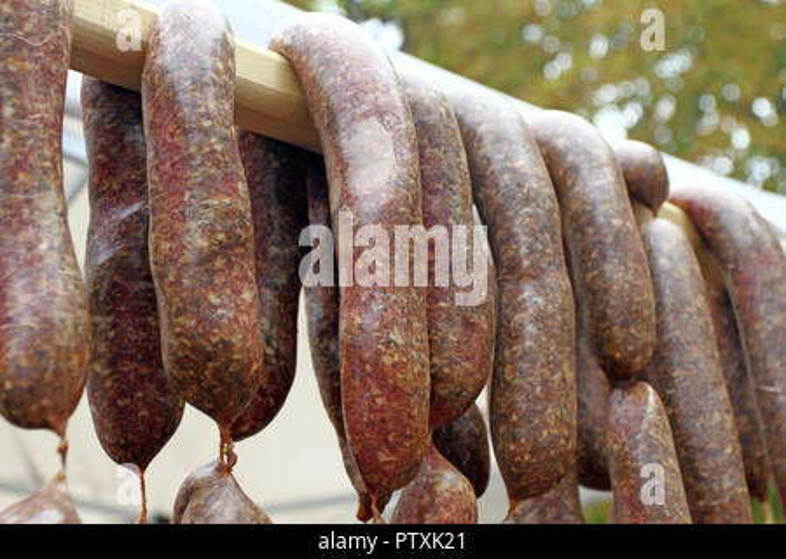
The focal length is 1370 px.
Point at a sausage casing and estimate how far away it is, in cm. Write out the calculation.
Position in the image: (523, 297)
Edge pixels: (498, 98), (547, 489)
Span in the image = √((547 − 498)² + (489 − 98)²) = 394 px
Actual span ≈ 23.6 cm
Depth = focal length × actual span / span in the image = 1370 × 23.6 / 394 = 82.1 cm
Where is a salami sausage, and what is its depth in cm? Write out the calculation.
Position in the image: (376, 203)
Edge pixels: (341, 18), (379, 517)
Span in the image = √((379 − 341)² + (517 − 18)²) = 500 px
Actual span ≈ 26.4 cm
Depth = focal length × actual span / span in the image = 1370 × 26.4 / 500 = 72.3 cm
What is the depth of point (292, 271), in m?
0.809
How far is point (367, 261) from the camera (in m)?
0.711
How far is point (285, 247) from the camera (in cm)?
81.2
